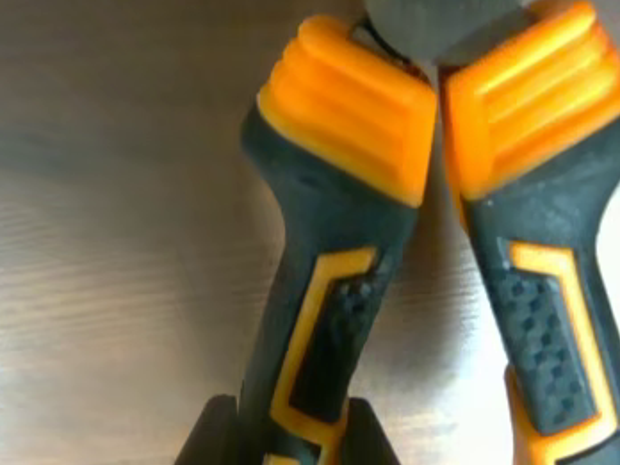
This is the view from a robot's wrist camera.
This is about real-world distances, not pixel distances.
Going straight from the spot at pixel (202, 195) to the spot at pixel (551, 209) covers 6.4 cm.
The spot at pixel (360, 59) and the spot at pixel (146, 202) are 6.0 cm apart.
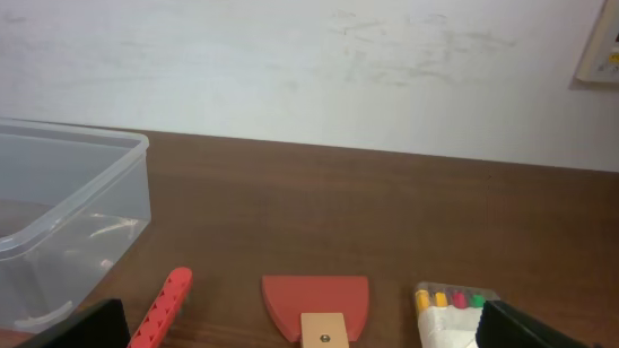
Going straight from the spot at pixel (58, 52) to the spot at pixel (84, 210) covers 48.1 cm.
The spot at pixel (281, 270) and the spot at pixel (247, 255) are 4.0 cm apart.
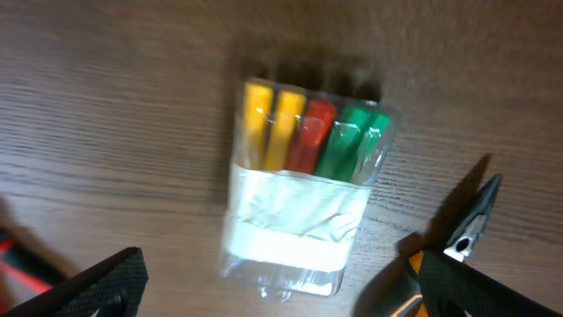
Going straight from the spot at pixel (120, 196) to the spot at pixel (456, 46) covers 19.6 cm.
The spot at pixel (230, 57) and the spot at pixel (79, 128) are 8.9 cm apart.
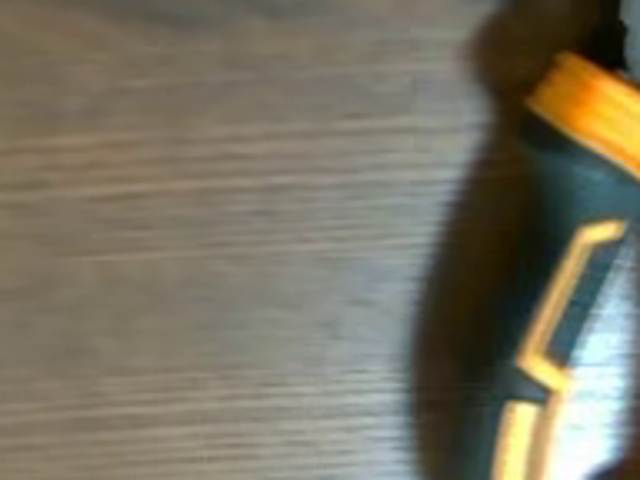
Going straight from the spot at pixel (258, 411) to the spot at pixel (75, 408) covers 3.4 cm.
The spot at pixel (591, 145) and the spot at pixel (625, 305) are 4.4 cm apart.
